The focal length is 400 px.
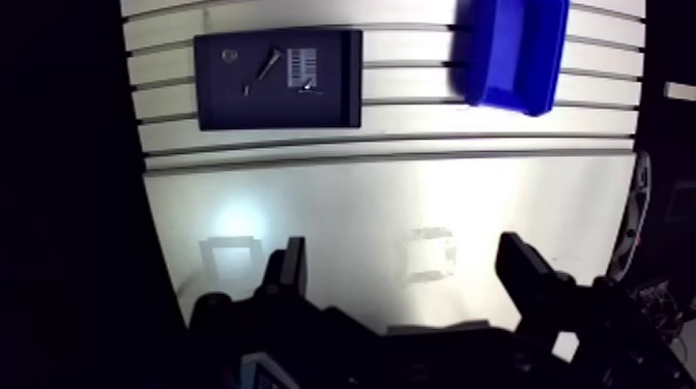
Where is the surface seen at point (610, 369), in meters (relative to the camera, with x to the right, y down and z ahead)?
(0.083, 0.051, 0.089)

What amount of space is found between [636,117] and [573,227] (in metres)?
0.224

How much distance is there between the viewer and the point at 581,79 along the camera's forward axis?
49.4cm

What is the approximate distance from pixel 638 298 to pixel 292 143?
2.365 meters

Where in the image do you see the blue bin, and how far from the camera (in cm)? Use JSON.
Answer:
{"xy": [512, 48], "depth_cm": 47.7}

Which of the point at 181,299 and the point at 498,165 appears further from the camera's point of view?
the point at 181,299

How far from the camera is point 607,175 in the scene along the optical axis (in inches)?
21.55

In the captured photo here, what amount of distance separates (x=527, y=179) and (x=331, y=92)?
1.044 feet

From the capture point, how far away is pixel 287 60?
0.480 m

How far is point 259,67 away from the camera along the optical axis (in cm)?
48.3

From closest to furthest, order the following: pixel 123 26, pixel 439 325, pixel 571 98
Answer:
pixel 123 26 < pixel 571 98 < pixel 439 325

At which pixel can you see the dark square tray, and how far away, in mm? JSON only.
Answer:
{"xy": [331, 102], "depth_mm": 504}

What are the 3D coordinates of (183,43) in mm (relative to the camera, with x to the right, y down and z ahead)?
(-200, -207, 477)

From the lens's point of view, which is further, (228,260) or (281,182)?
(228,260)

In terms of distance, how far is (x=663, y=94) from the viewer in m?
1.378

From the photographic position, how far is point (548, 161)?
0.538 metres

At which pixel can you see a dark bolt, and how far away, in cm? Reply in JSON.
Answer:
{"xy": [268, 66], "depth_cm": 47.4}

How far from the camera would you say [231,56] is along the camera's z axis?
1.561 ft

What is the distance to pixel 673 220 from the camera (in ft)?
5.629

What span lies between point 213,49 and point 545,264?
0.463 m

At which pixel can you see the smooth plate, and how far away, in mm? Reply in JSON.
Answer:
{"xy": [394, 197], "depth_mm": 558}
